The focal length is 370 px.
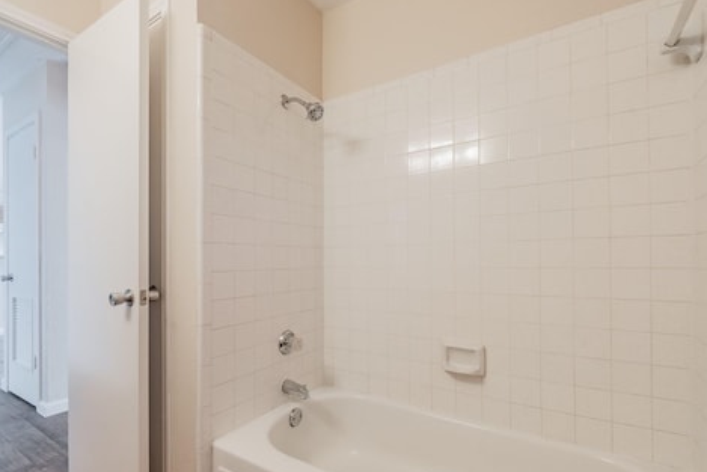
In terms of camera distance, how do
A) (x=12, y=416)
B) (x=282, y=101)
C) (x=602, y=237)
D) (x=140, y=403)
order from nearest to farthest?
(x=140, y=403), (x=602, y=237), (x=282, y=101), (x=12, y=416)

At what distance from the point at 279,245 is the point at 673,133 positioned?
1.49 metres

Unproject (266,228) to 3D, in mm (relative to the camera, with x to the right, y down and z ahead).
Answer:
(-403, -28, 1619)

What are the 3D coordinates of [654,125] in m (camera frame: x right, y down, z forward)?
(1.01, -0.36, 1.42)

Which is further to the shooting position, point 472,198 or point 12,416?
point 12,416

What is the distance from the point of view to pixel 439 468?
5.19 ft

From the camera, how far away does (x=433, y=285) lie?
1736 millimetres

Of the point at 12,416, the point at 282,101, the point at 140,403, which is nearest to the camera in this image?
the point at 140,403

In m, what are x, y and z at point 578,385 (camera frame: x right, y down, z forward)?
(0.83, 0.57, 1.44)

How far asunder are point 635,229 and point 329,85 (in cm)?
153

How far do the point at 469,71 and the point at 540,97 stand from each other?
32 cm

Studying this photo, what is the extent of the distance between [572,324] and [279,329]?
119cm

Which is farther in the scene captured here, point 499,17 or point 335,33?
point 335,33

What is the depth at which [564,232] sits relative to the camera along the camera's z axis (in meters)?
1.51

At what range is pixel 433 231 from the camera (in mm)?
1754

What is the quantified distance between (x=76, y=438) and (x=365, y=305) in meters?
1.47

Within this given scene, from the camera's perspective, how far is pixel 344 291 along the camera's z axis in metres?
1.95

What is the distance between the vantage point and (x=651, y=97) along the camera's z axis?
56.4 inches

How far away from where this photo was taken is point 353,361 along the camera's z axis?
1.90 meters

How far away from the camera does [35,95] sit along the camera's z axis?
8.02 ft

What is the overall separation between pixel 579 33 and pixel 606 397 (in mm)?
1346

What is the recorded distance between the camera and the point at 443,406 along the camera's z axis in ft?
5.46

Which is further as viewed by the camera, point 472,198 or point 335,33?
point 335,33
